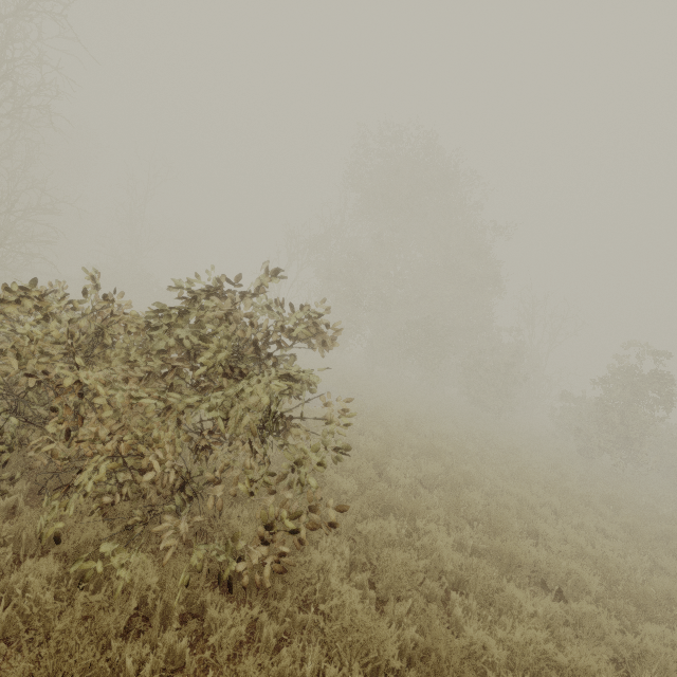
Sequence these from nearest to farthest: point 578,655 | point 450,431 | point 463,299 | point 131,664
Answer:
1. point 131,664
2. point 578,655
3. point 450,431
4. point 463,299

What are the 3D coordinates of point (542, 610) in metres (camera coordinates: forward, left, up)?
(4.68, -2.82, -3.77)

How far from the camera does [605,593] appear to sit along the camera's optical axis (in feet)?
18.2

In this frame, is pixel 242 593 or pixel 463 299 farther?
pixel 463 299

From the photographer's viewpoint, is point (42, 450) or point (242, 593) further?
point (242, 593)

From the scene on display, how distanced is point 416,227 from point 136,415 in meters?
26.6

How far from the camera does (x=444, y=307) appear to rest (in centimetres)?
2580

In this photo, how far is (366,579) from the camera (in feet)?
15.0

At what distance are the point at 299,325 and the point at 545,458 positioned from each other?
15264 mm

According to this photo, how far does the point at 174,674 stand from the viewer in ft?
9.62

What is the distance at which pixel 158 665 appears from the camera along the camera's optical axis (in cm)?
282

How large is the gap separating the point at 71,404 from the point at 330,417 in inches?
127

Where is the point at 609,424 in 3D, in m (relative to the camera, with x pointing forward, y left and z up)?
(15.85, -12.71, -4.04)

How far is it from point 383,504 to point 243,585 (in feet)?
11.0

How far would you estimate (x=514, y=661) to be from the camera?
12.8ft

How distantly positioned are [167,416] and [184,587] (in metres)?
1.85

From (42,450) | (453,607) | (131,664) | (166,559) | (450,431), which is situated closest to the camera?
(131,664)

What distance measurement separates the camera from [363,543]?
17.3 ft

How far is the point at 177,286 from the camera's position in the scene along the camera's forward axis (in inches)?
159

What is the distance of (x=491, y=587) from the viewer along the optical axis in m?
5.14

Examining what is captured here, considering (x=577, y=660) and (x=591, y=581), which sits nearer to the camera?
(x=577, y=660)

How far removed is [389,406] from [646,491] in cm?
1094

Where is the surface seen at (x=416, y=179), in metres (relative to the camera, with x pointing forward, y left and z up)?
(23.19, -5.33, 10.91)
